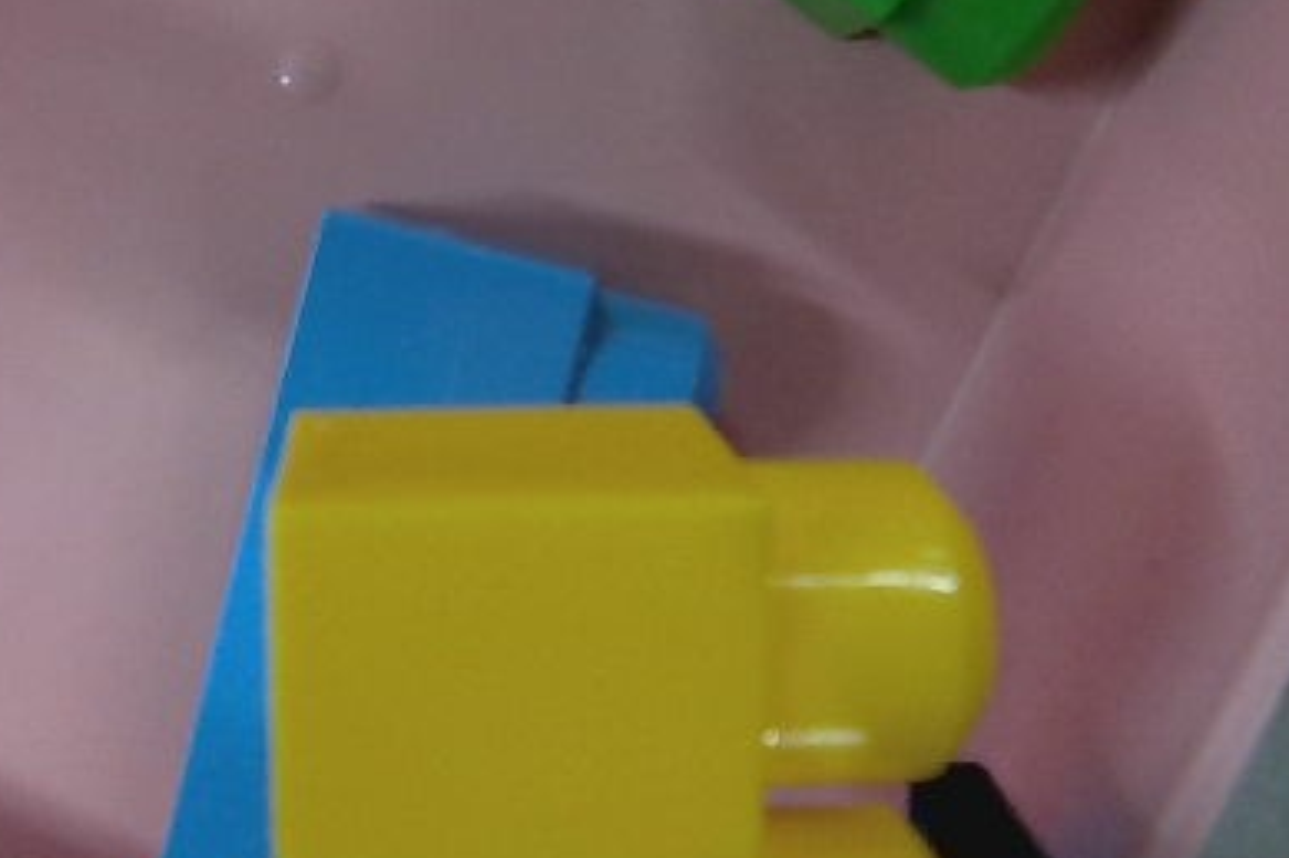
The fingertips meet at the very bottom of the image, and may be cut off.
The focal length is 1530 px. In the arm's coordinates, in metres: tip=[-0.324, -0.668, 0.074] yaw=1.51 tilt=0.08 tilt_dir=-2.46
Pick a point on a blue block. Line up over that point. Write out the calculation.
Blue block: pixel (412, 313)
Where the gripper would land: (661, 827)
Gap right in the picture ≈ -0.032 m
Gap up in the picture ≈ 0.051 m
Picture right, in the arm's axes = (cos(yaw), sin(yaw)) = (cos(1.51), sin(1.51)) = (0.061, 0.998)
Picture up, in the arm's axes = (-sin(yaw), cos(yaw)) = (-0.998, 0.061)
Move = gap right × picture right + gap up × picture up = -0.032 × (0.061, 0.998) + 0.051 × (-0.998, 0.061) = (-0.053, -0.029) m
Target = tip + move = (-0.324, -0.668) + (-0.053, -0.029) = (-0.377, -0.697) m
Distance to move = √((-0.053)² + (-0.029)²) = 0.060 m
Lined up already (within 0.02 m)? 0.060 ≥ 0.02, so no
